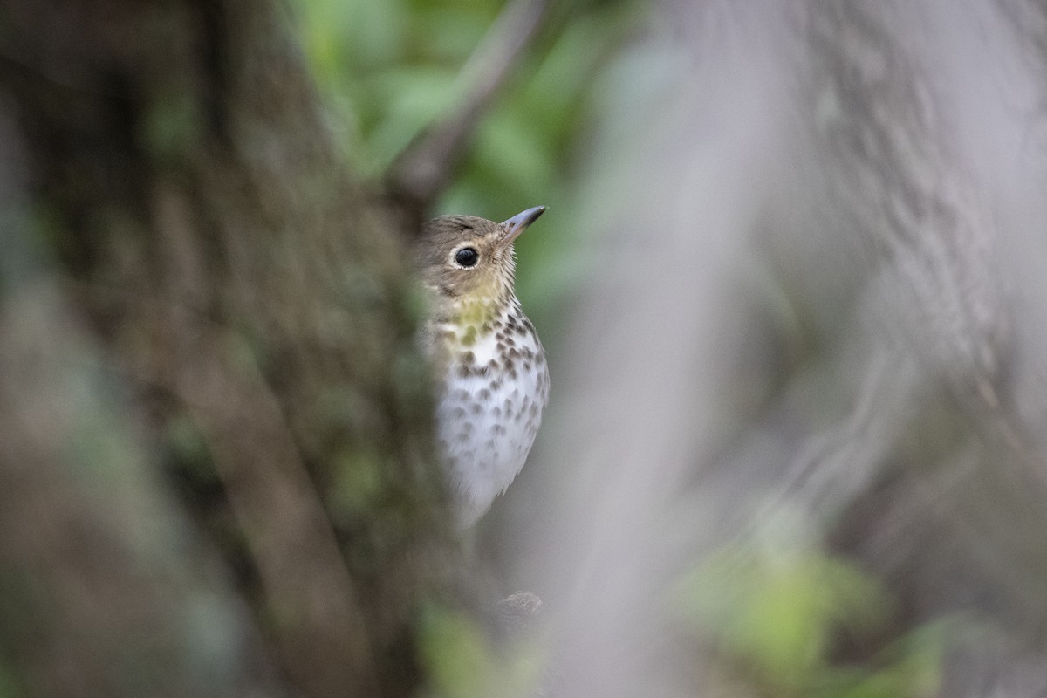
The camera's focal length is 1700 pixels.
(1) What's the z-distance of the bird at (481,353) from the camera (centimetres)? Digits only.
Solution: 54
